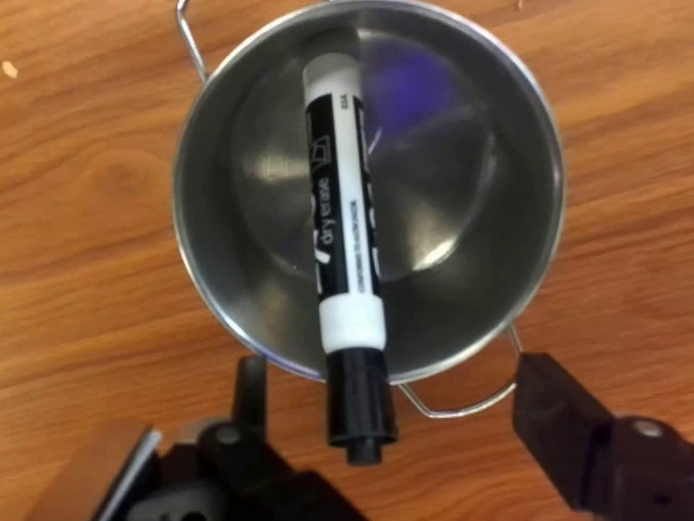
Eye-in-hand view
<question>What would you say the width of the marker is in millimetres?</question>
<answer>About 17mm</answer>
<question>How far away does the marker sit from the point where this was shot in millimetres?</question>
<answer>About 183mm</answer>
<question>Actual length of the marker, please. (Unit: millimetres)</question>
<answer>About 122mm</answer>
